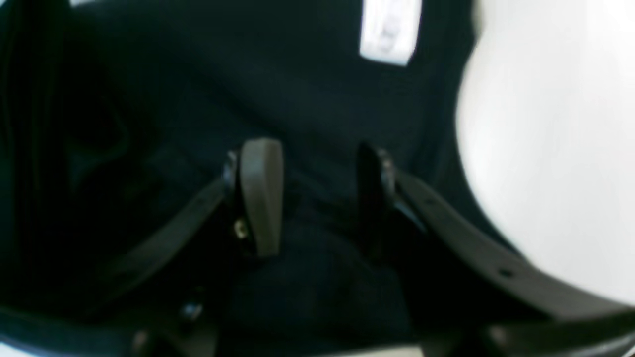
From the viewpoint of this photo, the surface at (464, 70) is 18.0 cm away.
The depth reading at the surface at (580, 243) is 18.8 cm.
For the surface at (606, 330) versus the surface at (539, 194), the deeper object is the surface at (539, 194).
